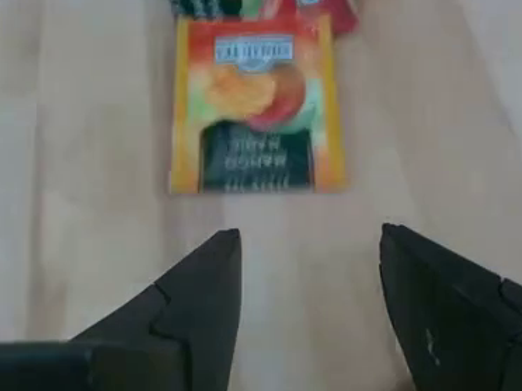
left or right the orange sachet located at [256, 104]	left
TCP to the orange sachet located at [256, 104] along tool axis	7.9 cm
